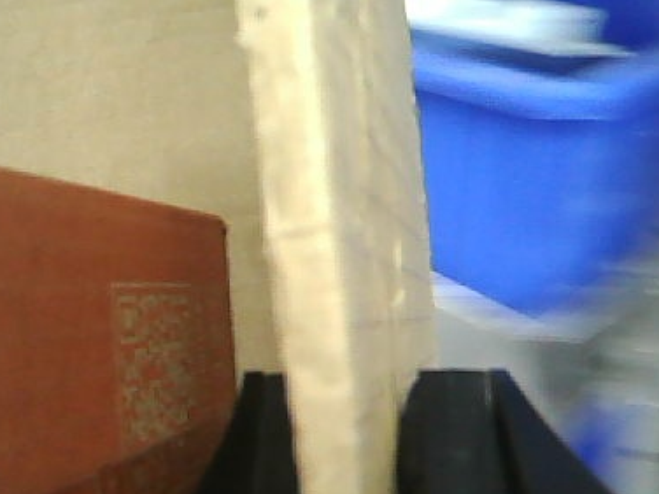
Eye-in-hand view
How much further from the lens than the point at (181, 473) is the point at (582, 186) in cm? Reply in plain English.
It's 26.8 cm farther away.
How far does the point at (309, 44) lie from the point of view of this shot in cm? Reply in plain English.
7.3 cm from the camera.
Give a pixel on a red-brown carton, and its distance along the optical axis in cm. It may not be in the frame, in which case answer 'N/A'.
(25, 382), 12.5 cm
